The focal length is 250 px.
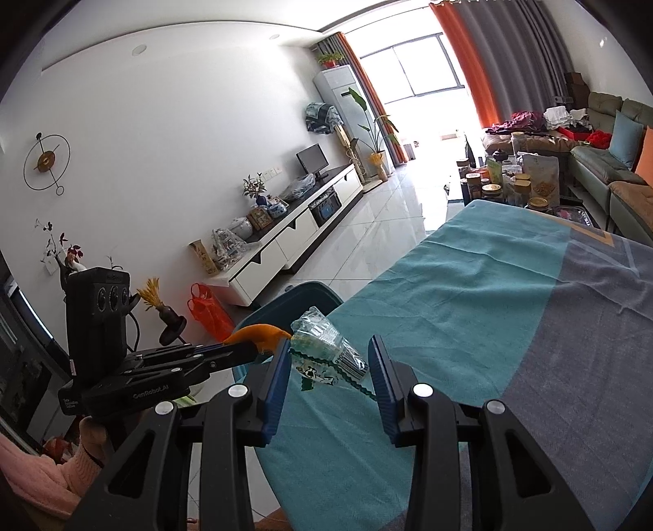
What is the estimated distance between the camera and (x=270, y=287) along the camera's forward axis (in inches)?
79.83

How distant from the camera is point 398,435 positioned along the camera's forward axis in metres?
0.066

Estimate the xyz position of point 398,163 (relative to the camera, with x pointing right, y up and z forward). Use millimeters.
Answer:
(1050, 1790, 3370)

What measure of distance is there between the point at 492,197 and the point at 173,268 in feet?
6.575

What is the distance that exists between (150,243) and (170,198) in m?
0.378

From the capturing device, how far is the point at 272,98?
88.51 inches

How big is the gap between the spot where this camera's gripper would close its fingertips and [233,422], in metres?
0.071

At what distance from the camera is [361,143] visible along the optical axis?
3.010 metres

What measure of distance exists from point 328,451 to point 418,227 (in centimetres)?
191.7

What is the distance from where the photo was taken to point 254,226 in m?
2.009

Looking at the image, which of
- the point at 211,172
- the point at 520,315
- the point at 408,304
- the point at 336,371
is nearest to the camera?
the point at 336,371

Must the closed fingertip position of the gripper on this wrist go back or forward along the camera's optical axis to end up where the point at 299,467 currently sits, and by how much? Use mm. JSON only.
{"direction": "forward", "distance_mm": 28}

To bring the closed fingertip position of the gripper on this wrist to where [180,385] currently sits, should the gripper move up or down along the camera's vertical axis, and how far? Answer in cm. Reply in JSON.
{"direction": "down", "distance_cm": 2.9}

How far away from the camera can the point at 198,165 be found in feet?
5.627

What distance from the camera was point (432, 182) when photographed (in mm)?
2466

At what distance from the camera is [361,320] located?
0.263 metres

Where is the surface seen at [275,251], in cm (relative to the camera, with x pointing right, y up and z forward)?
(-41.8, 24.0, 191.1)

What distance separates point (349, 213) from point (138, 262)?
211.2 centimetres

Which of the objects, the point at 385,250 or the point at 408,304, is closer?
the point at 408,304

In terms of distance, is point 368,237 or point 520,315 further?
point 368,237

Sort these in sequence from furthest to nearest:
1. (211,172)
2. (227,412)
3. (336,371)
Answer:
(211,172) > (336,371) > (227,412)

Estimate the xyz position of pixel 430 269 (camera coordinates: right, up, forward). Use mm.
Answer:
(119, 15, 277)

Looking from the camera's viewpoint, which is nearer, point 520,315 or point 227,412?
point 227,412

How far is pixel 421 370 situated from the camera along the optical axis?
190 mm

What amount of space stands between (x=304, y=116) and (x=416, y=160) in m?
1.796

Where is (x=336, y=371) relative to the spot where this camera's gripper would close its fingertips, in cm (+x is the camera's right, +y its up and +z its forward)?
(0.3, -1.3, 0.4)

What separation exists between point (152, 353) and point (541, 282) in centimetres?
38.6
